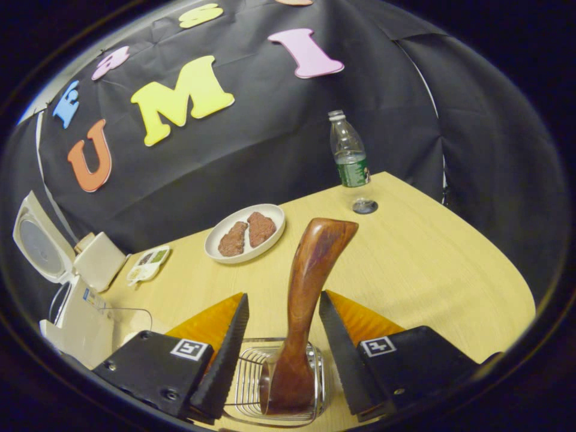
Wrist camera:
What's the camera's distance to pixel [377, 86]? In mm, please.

About 461 mm from the camera.

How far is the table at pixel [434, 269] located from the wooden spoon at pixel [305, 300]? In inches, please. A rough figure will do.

Around 8 in.

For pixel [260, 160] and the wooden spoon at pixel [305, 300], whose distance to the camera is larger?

Pixel [260, 160] sits farther back.

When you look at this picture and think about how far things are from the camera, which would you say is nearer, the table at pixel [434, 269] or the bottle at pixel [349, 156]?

That's the table.

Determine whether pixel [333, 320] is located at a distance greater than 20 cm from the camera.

No.

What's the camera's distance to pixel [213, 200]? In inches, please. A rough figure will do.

The depth is 25 in.

